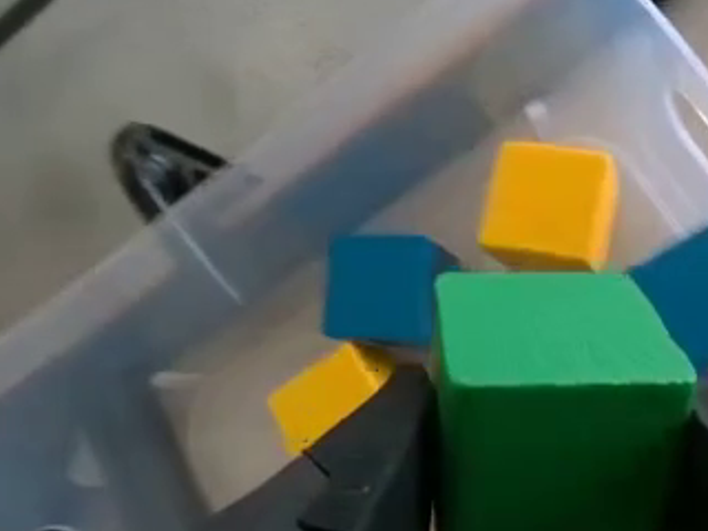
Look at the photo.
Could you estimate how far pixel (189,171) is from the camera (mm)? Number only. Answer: 251
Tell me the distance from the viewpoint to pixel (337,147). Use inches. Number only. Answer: 6.7
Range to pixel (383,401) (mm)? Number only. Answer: 91
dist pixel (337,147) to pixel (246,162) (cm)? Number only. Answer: 2.1
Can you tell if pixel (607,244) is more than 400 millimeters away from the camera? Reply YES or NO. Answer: NO
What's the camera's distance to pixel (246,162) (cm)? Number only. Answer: 16.7
